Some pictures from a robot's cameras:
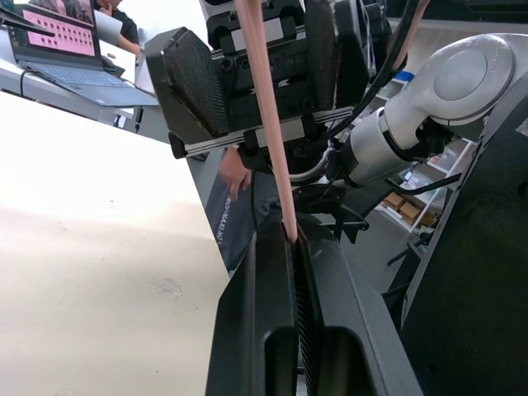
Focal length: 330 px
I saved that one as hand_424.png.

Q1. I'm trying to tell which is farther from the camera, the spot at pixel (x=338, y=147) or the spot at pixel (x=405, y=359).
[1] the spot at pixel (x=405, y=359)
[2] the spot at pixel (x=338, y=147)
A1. 2

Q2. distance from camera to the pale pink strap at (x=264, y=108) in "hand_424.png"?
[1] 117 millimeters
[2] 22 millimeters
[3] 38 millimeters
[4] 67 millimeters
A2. 4

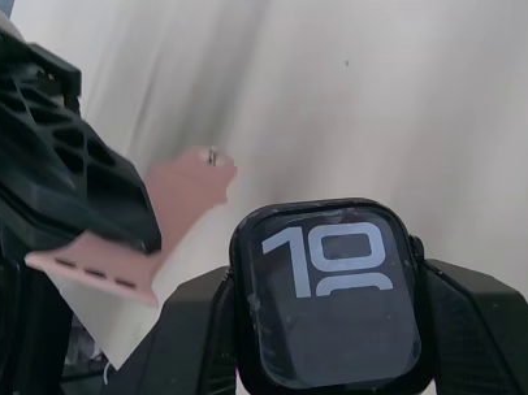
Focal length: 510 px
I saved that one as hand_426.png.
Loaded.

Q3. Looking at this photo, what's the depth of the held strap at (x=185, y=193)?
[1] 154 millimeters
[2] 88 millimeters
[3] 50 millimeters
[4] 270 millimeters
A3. 1

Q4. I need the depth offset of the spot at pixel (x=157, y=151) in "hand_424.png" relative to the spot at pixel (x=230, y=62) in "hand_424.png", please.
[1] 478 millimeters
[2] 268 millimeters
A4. 1

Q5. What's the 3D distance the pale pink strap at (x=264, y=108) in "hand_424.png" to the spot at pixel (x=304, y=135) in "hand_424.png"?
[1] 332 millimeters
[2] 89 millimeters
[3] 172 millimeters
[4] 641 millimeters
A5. 2

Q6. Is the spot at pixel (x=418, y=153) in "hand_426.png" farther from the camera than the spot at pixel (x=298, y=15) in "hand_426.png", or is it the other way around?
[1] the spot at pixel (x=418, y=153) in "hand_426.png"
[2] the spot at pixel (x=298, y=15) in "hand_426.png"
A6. 2

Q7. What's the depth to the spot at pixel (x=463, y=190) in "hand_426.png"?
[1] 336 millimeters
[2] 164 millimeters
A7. 2

